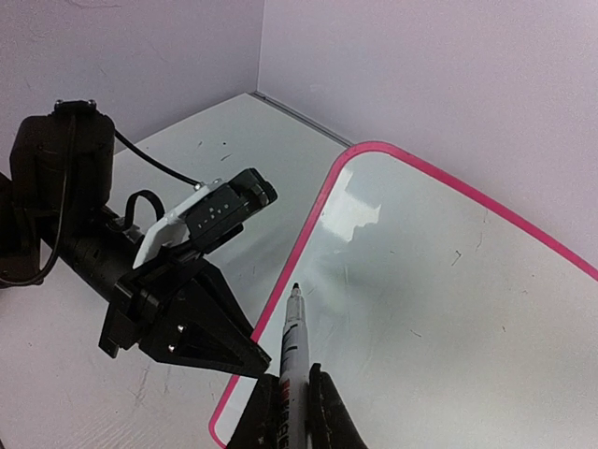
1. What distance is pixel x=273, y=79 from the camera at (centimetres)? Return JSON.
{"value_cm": 69.6}
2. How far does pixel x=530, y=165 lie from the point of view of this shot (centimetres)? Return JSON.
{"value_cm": 41.0}
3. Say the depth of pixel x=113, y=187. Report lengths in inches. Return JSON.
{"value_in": 18.1}
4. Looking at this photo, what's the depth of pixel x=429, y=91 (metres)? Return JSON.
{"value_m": 0.474}
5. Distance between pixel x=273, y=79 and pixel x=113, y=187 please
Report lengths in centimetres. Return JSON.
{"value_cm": 44.0}
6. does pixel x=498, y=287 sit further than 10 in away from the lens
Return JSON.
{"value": false}
